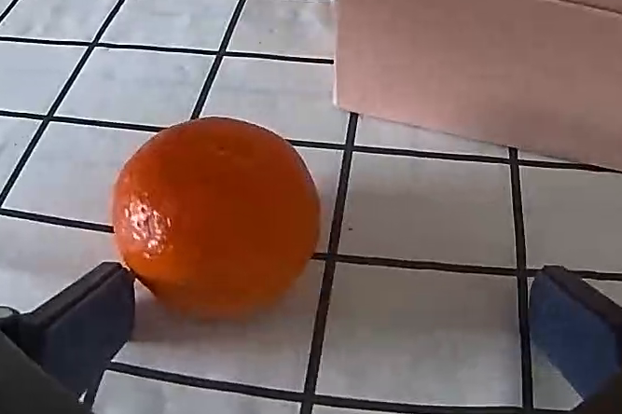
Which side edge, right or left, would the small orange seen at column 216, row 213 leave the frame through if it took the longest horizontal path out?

Right

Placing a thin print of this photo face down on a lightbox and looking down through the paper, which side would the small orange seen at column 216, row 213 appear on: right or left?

Right

